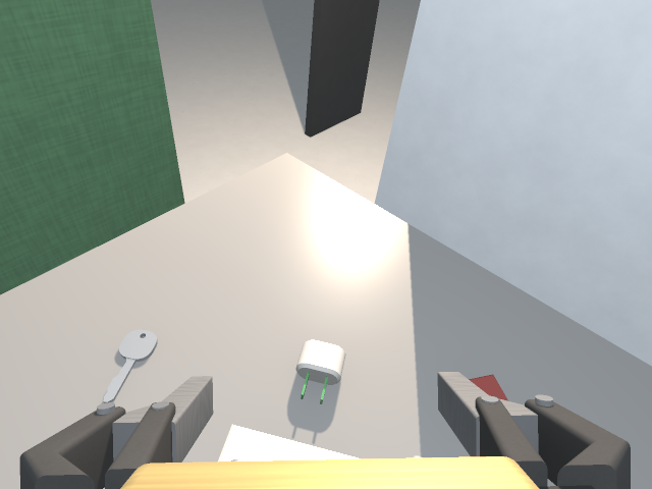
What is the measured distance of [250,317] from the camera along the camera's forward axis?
32.2 centimetres

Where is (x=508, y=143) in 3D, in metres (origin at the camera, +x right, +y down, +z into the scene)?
(0.251, -0.139, 0.578)

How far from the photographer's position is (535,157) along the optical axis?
0.564 m

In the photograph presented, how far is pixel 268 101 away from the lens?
7.766ft

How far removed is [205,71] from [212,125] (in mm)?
658

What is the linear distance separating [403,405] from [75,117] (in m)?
0.535

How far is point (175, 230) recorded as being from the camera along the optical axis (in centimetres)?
38.1

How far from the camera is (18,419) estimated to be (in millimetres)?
253

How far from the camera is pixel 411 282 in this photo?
1.193 feet

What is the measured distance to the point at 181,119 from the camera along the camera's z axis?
213.0cm

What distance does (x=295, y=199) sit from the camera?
1.414 ft

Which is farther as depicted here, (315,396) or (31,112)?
(31,112)

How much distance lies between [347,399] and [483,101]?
0.463 meters

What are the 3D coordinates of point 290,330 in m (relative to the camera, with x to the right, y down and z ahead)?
(-0.026, 0.065, 0.317)

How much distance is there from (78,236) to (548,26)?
693 mm

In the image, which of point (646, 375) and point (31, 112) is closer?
point (646, 375)
